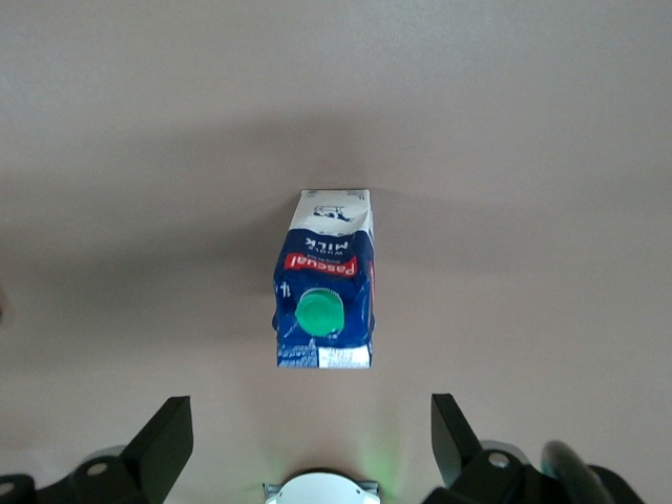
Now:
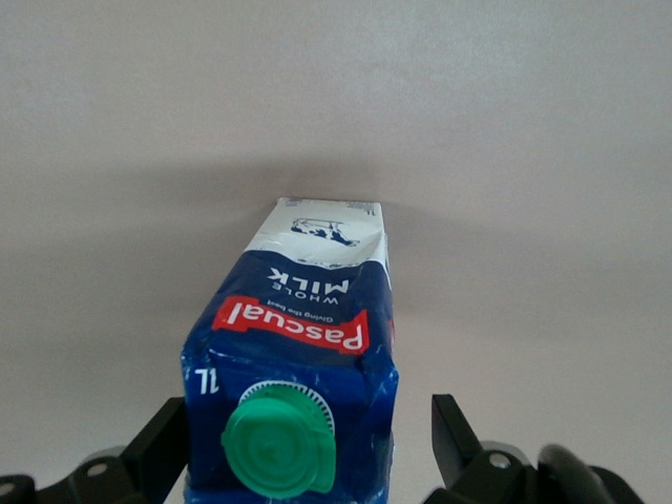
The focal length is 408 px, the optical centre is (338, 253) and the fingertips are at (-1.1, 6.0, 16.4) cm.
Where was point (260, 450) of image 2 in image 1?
[312, 316]
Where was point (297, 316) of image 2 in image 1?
[322, 261]
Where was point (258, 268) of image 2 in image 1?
[300, 238]
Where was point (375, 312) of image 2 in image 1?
[360, 256]
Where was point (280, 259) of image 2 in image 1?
[310, 233]
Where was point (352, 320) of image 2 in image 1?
[349, 261]
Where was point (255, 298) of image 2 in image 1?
[301, 254]
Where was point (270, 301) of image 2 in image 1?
[308, 255]
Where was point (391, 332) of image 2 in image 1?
[370, 267]
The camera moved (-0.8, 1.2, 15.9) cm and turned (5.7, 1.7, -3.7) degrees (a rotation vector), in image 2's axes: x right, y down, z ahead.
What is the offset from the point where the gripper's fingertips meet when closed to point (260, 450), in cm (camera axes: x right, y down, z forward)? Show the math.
Same point in image 1: (312, 316)
Lens distortion: small
With the camera's turn undone = (312, 316) rotated by (-5.7, -1.7, 3.7) degrees = (294, 356)
Disparity in y = 356 - 450 = -94 px
Pixels from centre = 356 - 253 = 103 px
Depth = (focal length * move down - pixels from centre * move ahead) / disparity = (408 * 1.2 - 103 * 15.9) / (-94) = (489.6 - 1637.7) / (-94) = -1148.1 / (-94) = 12.2 cm
Right of the camera = (x - centre x) * depth / focal length = (260 - 338) * 12.2 / 408 = -2.3 cm
Down from the camera = (y - centre y) * depth / focal length = (450 - 253) * 12.2 / 408 = 5.9 cm
From the fingertips = (right, down, depth) - fingertips = (-2.3, 5.9, 12.2) - (-1.1, 6.0, 16.4) = (-1.2, -0.1, -4.2) cm
Would closing now pinch that exact spot? maybe
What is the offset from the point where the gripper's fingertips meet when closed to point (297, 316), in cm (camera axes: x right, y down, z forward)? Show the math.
Same point in image 1: (322, 261)
Lens distortion: small
With the camera's turn undone = (322, 261) rotated by (-5.7, -1.7, 3.7) degrees = (308, 300)
Disparity in y = 300 - 316 = -16 px
Pixels from centre = 300 - 253 = 47 px
Depth = (focal length * move down - pixels from centre * move ahead) / disparity = (408 * 1.2 - 47 * 15.9) / (-16) = (489.6 - 747.3) / (-16) = -257.7 / (-16) = 16.1 cm
Right of the camera = (x - centre x) * depth / focal length = (297 - 338) * 16.1 / 408 = -1.6 cm
Down from the camera = (y - centre y) * depth / focal length = (316 - 253) * 16.1 / 408 = 2.5 cm
From the fingertips = (right, down, depth) - fingertips = (-1.6, 2.5, 16.1) - (-1.1, 6.0, 16.4) = (-0.5, -3.5, -0.3) cm
Would closing now pinch that exact spot? no
